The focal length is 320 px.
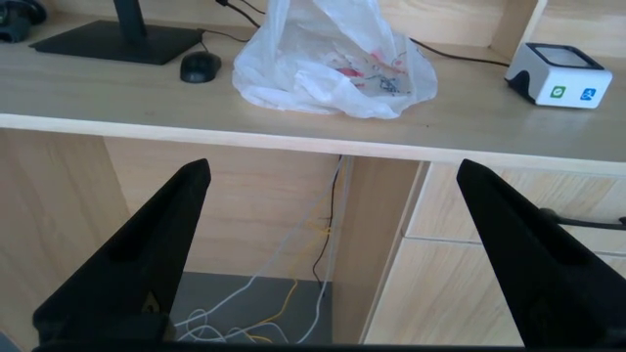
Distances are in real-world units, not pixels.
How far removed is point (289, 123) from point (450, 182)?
8.41 inches

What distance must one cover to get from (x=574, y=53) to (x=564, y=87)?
0.302 ft

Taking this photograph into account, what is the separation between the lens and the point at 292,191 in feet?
3.413

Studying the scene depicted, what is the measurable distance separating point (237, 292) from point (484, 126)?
3.584ft

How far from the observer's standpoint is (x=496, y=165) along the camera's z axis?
38.1 cm

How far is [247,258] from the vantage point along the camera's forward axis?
4.125ft

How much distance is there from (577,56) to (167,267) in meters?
0.668

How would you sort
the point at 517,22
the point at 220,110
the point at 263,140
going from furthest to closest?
the point at 517,22 → the point at 220,110 → the point at 263,140

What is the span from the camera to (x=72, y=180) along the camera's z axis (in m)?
0.849

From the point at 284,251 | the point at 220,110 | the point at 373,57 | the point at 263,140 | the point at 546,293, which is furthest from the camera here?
the point at 284,251

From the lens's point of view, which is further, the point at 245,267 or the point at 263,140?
the point at 245,267

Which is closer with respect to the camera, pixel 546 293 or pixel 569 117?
pixel 546 293

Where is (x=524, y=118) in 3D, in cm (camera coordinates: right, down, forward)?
(29.9, -9.4, 45.7)

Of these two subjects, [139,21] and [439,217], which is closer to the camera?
[439,217]

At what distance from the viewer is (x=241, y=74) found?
457 mm

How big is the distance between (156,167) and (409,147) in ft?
2.860

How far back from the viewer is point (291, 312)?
1.200 meters

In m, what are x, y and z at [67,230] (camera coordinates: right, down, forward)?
(-0.655, 0.121, 0.851)

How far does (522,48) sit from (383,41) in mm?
229

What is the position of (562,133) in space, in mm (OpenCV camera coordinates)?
(333, -69, 431)

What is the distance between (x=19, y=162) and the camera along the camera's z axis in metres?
0.693

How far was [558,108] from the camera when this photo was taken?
0.501 m

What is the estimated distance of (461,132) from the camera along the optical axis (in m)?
0.409
